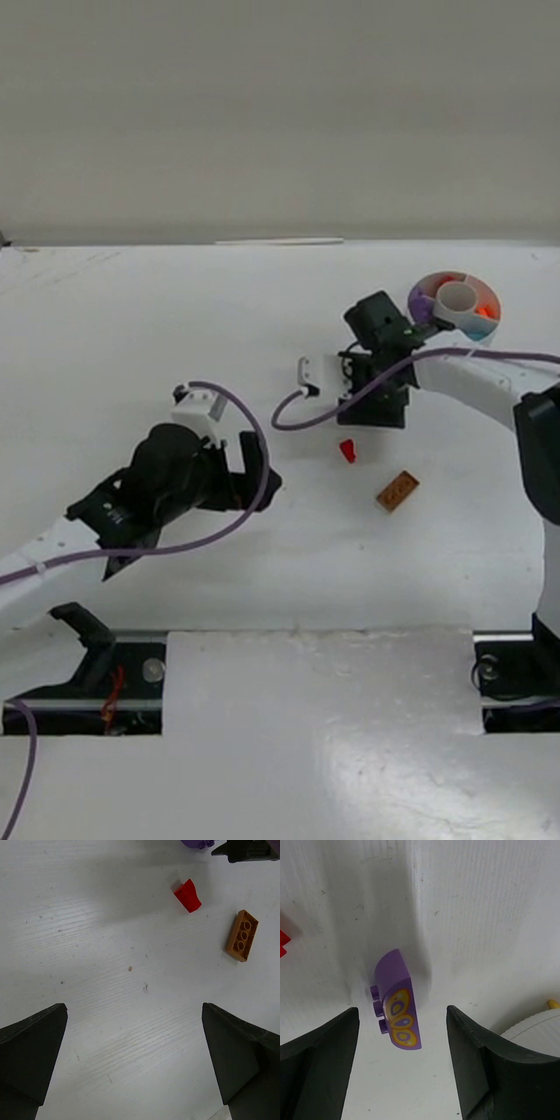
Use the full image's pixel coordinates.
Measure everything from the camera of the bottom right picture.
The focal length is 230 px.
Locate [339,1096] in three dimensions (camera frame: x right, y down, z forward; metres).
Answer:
(-0.038, 0.054, 0.104)

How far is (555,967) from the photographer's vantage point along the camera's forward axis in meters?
0.201

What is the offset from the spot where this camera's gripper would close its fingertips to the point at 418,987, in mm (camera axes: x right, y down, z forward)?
(10, -15, 19)

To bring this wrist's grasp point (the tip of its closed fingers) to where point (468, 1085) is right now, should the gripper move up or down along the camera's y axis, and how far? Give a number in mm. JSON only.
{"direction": "down", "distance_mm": 22}

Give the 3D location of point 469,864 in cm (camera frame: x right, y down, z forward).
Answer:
(2.7, -6.3, 12.7)

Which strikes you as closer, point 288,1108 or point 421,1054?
point 288,1108

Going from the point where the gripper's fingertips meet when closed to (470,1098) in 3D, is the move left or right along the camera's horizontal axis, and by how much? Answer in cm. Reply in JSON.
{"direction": "right", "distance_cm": 3.1}

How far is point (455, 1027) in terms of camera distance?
0.119 metres

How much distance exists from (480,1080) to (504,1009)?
151mm

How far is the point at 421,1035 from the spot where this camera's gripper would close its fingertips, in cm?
6.2

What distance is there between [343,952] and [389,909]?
0.037m

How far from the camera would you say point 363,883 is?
116 millimetres

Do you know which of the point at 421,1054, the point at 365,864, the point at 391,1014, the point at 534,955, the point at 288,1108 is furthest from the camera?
the point at 421,1054

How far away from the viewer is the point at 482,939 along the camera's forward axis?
0.160m

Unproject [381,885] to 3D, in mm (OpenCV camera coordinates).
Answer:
(-20, -49, 119)

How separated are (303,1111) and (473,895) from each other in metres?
0.134

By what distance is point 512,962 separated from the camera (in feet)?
0.599

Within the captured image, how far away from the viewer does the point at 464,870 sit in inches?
5.05

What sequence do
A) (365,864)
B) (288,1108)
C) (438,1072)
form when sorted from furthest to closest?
(438,1072), (365,864), (288,1108)

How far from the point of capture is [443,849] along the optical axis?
0.118 meters

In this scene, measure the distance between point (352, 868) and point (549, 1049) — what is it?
186 millimetres

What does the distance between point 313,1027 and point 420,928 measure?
4.02 inches

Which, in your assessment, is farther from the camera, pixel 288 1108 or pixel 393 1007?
pixel 393 1007

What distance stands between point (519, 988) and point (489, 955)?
5.6cm

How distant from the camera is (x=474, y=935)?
0.156m

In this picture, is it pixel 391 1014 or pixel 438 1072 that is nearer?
pixel 391 1014

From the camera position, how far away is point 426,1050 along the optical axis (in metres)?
0.219
